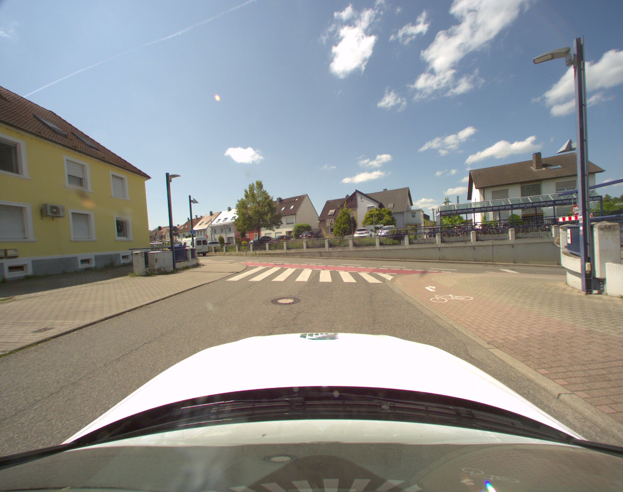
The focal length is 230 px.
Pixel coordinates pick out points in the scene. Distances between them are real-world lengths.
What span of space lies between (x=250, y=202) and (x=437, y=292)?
28366 mm

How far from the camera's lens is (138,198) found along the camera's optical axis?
18825mm

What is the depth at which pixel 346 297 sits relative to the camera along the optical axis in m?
6.53

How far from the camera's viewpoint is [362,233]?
82.1 ft

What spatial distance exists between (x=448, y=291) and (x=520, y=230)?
1649cm

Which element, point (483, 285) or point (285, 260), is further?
point (285, 260)

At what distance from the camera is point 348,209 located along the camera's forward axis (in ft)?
132

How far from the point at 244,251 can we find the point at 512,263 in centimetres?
2666

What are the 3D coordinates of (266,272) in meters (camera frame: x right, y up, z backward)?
(-2.63, -1.45, -12.35)

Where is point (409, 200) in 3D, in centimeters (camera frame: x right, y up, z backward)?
(1839, 850, -4553)

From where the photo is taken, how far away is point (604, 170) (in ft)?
90.5

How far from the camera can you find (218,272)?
498 inches

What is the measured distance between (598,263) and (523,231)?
638 inches

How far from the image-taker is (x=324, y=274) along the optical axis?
450 inches

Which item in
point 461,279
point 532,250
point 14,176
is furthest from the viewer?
point 532,250

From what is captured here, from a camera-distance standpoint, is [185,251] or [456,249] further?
[456,249]

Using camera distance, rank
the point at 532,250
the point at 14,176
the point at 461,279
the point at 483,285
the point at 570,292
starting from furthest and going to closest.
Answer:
the point at 532,250 > the point at 14,176 > the point at 461,279 > the point at 483,285 > the point at 570,292

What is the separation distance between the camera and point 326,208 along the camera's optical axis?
4899cm

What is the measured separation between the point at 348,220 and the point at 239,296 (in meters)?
33.5

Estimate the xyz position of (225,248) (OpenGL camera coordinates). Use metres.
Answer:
(-12.16, -0.49, -31.25)

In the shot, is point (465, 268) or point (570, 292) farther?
point (465, 268)

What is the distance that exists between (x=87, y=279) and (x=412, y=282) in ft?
45.8

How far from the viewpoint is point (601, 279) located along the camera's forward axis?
5.04 m
